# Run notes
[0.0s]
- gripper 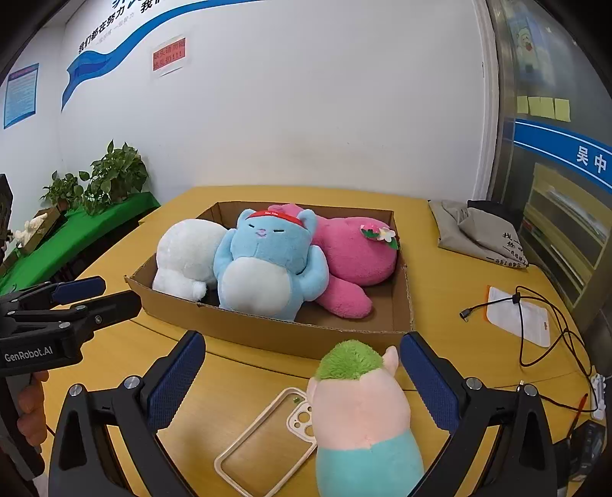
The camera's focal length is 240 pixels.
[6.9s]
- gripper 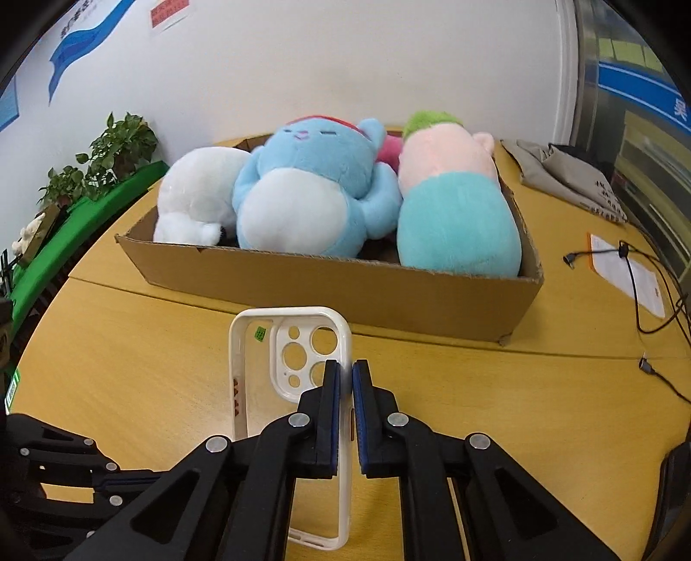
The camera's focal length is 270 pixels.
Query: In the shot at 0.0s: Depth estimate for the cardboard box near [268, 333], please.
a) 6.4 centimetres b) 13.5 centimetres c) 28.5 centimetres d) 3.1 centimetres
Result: c)
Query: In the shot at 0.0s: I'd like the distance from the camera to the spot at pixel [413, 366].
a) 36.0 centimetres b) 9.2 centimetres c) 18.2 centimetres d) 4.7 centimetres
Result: b)
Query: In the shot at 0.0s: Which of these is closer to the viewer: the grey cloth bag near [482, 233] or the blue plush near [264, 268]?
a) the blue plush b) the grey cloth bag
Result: a)
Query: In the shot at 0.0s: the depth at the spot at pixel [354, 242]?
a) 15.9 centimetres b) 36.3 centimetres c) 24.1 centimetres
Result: b)
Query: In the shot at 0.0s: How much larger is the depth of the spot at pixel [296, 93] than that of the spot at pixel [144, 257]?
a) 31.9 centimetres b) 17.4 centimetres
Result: b)
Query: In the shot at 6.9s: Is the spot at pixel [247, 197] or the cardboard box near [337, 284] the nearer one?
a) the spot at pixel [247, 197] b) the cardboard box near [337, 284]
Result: b)
